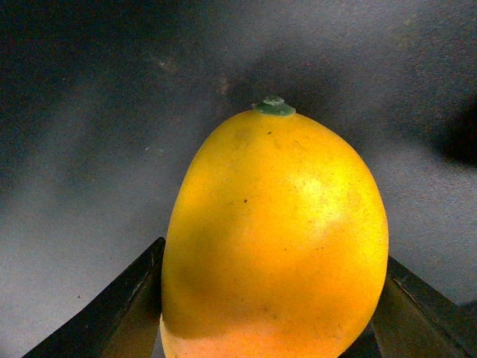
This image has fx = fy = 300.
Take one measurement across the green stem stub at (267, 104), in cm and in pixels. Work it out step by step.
Actual size ≈ 1.1 cm
Edge pixels: (254, 104), (291, 106)
Size in the image = √((291 − 254)² + (106 − 104)²) = 37 px
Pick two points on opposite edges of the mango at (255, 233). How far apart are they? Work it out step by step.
Actual size ≈ 5.7 cm
Edge pixels: (168, 233), (387, 233)
Size in the image = 387 − 168 = 219 px
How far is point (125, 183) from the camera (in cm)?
12.8
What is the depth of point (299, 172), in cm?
6.7
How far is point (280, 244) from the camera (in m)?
0.07
